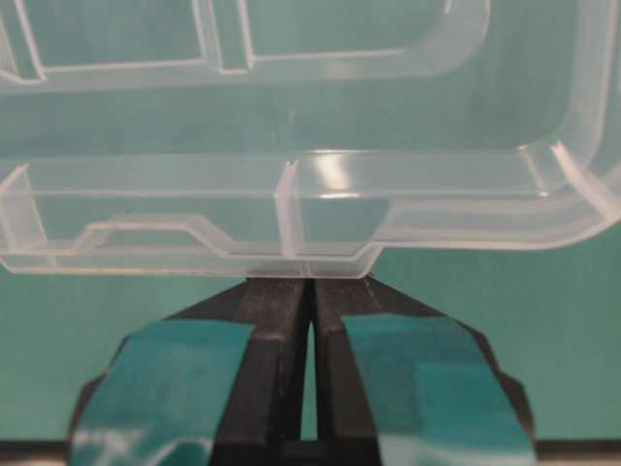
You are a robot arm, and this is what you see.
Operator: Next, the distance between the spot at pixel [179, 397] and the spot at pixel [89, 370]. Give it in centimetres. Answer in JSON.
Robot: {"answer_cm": 30.0}
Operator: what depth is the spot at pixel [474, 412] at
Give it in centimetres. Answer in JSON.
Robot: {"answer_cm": 6.8}
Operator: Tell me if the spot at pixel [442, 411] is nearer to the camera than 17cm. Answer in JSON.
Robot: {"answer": true}
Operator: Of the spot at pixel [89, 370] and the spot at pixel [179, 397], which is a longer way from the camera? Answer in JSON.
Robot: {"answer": "spot at pixel [89, 370]"}
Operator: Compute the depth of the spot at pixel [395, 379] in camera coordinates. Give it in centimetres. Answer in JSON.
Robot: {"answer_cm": 7.5}
